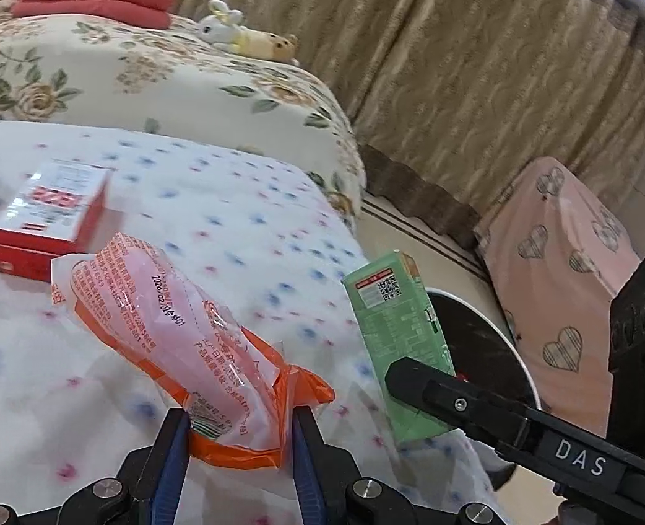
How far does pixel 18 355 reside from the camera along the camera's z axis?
0.122m

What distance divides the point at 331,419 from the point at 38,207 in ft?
0.636

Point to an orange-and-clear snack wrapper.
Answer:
[179,340]

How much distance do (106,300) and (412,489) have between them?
0.563 ft

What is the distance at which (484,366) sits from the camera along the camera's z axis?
0.429 meters

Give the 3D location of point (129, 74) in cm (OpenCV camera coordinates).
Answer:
(-44.2, -49.1, 78.3)

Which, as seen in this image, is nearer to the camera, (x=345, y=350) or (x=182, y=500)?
(x=182, y=500)

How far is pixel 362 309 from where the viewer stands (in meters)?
0.173

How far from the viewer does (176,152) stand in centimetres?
34.0

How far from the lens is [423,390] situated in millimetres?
151

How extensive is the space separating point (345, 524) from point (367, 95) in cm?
206.8

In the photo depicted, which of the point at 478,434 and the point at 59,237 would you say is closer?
the point at 478,434

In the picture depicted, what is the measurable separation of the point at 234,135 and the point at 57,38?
23.49 inches

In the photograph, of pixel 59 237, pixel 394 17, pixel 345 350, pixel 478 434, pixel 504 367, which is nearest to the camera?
pixel 478 434

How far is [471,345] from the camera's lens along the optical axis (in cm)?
43.6

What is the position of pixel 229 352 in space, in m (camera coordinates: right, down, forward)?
(-0.027, 0.026, 0.106)

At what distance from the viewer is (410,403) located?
0.510 feet

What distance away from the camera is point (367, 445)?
0.593 ft
